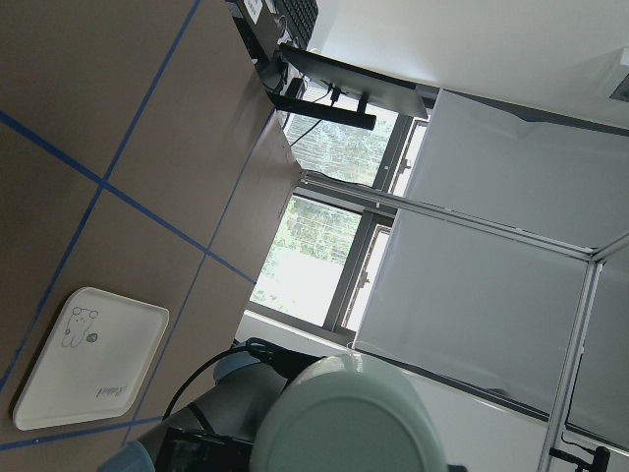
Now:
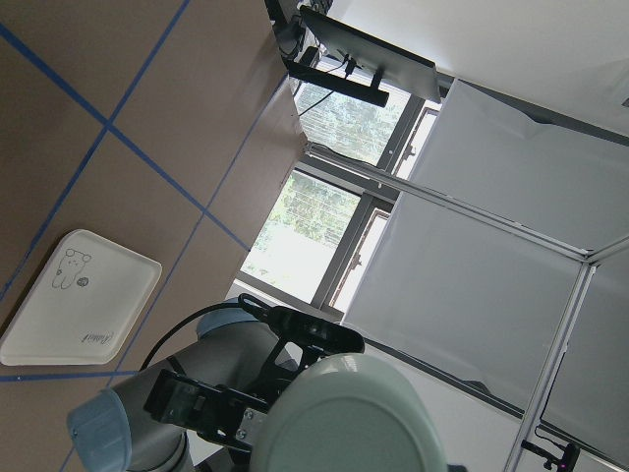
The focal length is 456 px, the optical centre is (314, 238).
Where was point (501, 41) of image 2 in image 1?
[482, 49]
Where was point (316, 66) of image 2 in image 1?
[303, 97]
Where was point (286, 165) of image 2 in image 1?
[283, 196]
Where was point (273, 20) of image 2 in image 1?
[255, 58]
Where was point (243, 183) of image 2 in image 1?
[241, 219]
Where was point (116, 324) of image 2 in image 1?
[129, 374]
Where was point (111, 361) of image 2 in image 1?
[127, 412]
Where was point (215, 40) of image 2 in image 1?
[200, 88]
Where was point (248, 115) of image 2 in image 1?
[240, 153]
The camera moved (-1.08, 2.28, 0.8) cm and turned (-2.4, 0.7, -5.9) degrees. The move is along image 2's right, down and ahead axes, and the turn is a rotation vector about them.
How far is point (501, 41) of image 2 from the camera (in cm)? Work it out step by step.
In image 1: (482, 49)
Lens distortion: small
Without the rotation = (482, 49) rotated by (2.4, -0.7, 5.9) degrees = (498, 46)
Shift in y = 46 - 41 = 5 px, too small to triangulate
Depth by eye ≈ 248.6 cm
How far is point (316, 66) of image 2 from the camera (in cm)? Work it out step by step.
In image 1: (303, 97)
Lens distortion: small
Without the rotation = (303, 97) rotated by (2.4, -0.7, 5.9) degrees = (313, 75)
Shift in y = 75 - 66 = 9 px, too small to triangulate
Depth by eye ≈ 141.6 cm
